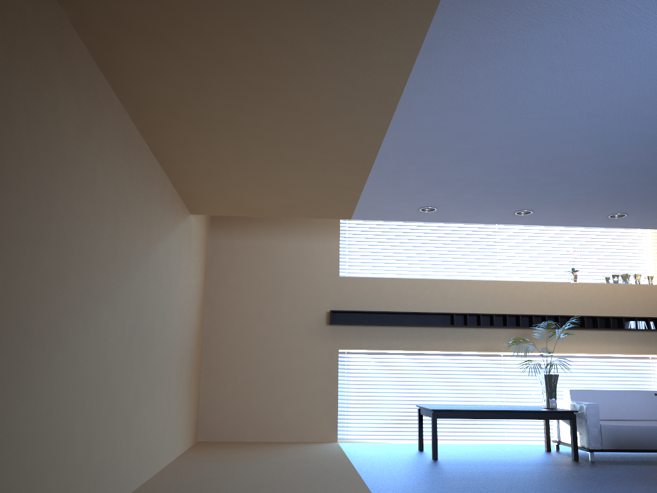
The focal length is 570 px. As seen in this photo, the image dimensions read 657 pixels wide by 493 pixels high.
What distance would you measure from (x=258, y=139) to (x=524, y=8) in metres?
2.51

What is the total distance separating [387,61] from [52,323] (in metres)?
2.58

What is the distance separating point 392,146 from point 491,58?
1.54 metres

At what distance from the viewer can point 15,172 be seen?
2.72m

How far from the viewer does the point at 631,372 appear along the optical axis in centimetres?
946

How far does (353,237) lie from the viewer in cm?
958

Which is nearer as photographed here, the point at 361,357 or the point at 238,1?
the point at 238,1

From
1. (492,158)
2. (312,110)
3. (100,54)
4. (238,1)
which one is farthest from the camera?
(492,158)

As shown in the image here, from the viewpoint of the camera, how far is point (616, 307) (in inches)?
366

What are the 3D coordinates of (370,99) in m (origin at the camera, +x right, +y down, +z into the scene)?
(0.31, -1.19, 4.20)

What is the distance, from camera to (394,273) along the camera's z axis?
31.2 ft

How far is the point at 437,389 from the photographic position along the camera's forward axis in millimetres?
9187

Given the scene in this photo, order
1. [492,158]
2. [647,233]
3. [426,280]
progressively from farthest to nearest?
[647,233] > [426,280] > [492,158]

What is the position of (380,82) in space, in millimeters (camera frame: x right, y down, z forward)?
(358, -1241, 3946)

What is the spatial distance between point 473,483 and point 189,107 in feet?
14.2

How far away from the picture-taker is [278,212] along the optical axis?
284 inches

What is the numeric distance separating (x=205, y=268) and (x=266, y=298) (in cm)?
105

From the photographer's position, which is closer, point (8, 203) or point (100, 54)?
point (8, 203)

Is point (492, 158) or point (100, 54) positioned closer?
point (100, 54)

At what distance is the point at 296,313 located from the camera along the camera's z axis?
8917mm

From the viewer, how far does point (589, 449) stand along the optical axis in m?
7.12

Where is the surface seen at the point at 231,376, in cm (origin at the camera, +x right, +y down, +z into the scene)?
(-148, 175, 867)

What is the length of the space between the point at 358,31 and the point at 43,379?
8.71 ft
